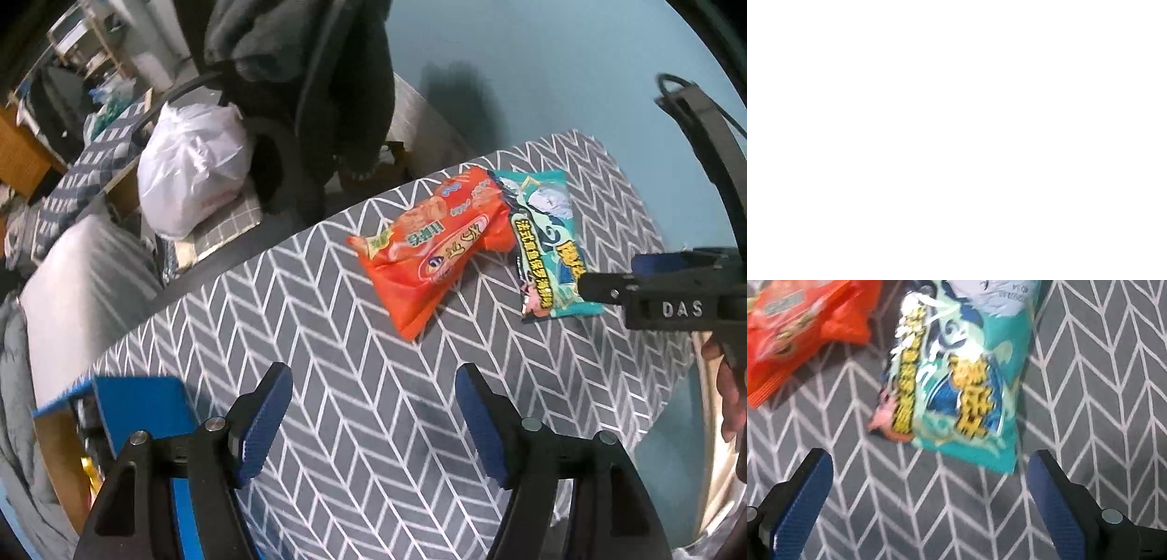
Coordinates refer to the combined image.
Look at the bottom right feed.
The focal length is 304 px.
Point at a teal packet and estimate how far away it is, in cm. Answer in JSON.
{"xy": [968, 343], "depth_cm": 17.9}
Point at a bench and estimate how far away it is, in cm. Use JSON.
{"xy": [1114, 303], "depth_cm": 18.9}
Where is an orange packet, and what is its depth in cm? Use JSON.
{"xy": [810, 314], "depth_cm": 17.3}
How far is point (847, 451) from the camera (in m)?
0.211
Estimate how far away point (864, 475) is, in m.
0.209
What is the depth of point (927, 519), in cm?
20.1
